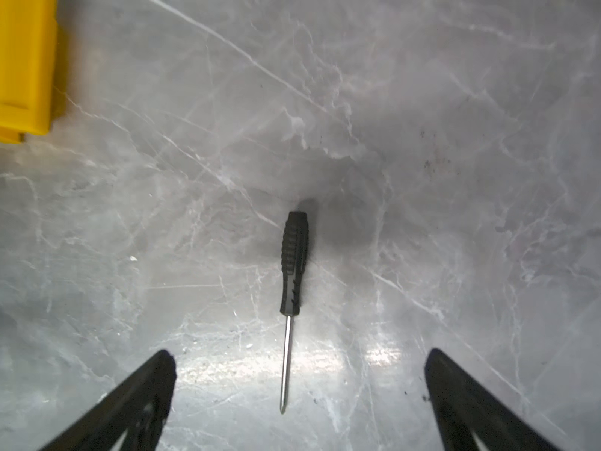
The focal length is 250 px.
Tell me how far into the scene the surface at (572, 96) sits, measured from the camera.
Answer:
0.187 m, roughly.
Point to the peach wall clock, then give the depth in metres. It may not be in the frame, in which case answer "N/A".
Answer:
N/A
Do you think the screwdriver or the surface at (178, 37) is closer to the camera? It may not be in the frame, in which case answer "N/A".
Answer:
Going with the screwdriver.
